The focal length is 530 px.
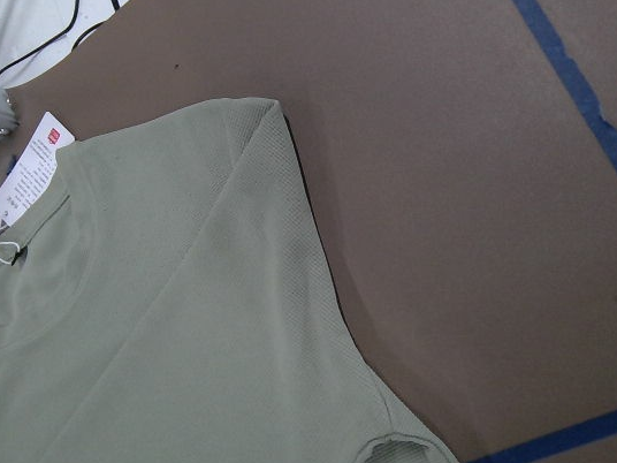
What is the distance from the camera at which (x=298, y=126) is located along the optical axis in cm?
34.8

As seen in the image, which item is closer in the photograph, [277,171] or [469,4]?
[469,4]

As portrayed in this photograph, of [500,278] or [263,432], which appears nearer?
[500,278]

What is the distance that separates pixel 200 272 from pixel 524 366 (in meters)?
0.213

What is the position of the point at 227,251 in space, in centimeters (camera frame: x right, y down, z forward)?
(-5.4, 1.4, 35.9)

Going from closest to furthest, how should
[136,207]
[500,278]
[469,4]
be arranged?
[500,278] < [469,4] < [136,207]

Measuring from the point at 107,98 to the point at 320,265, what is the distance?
23.3 centimetres

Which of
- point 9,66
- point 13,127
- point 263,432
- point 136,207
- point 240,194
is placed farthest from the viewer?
point 9,66

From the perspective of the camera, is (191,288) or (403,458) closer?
(403,458)

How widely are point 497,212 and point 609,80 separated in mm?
85

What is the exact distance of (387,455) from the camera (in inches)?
11.43

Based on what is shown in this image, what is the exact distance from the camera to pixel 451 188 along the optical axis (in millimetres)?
296

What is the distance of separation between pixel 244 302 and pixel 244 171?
0.285 feet

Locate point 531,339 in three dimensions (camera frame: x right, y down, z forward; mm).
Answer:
(114, 55, 268)

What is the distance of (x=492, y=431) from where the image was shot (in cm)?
27.2

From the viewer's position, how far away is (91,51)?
442 mm

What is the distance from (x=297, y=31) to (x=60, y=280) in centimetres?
26.5

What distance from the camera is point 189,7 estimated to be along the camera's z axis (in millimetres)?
401

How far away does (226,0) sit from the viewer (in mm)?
386

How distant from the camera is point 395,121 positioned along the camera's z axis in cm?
31.7

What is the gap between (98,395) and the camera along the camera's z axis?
0.395 metres

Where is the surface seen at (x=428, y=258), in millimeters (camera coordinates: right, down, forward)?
(68, 15, 297)

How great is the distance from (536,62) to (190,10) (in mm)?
250
